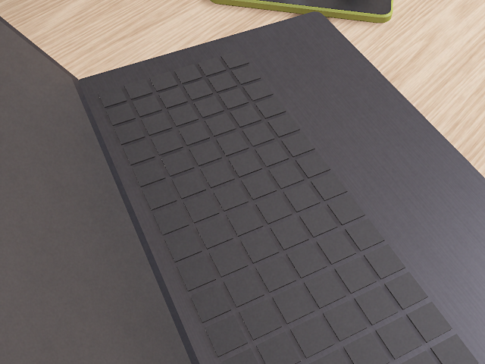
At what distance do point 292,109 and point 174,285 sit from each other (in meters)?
0.150

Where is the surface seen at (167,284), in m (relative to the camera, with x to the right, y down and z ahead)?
(-0.040, 0.054, 0.267)

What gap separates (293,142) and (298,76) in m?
0.067

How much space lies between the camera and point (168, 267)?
0.273 m

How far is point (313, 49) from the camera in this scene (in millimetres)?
389

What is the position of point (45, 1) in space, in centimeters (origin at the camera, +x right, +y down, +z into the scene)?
(-17.4, -15.9, 44.7)

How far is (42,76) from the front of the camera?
0.305m

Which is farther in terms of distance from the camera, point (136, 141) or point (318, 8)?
point (318, 8)

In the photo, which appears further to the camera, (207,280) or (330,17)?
(330,17)

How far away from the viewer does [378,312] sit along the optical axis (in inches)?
10.14

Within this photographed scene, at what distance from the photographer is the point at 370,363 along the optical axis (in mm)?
241

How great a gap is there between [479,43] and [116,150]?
0.304m

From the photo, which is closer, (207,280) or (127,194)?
(207,280)

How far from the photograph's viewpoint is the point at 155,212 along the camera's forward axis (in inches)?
11.58

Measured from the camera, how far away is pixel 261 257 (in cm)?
27.6

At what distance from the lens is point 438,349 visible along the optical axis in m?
0.246

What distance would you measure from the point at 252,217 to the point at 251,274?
0.120 feet
